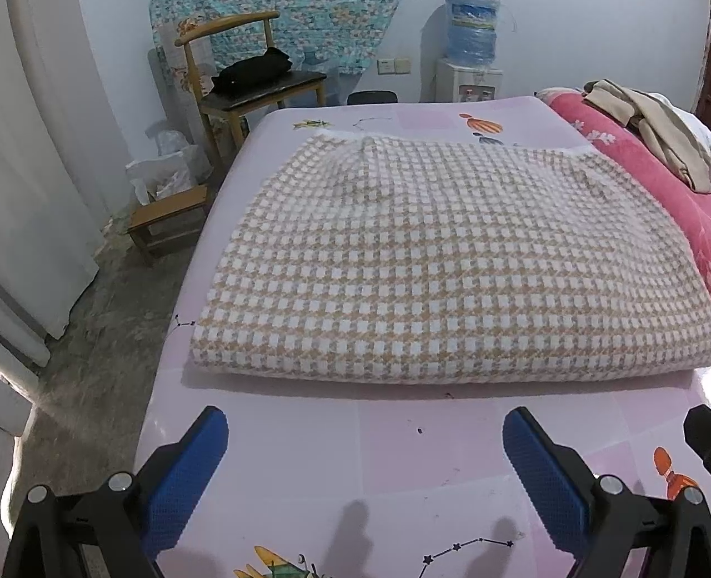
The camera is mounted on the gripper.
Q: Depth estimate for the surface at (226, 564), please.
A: 0.152 metres
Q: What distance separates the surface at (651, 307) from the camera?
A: 0.200 metres
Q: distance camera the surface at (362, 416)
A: 0.213 metres
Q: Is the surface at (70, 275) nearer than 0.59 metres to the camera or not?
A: no
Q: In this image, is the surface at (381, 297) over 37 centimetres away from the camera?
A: no
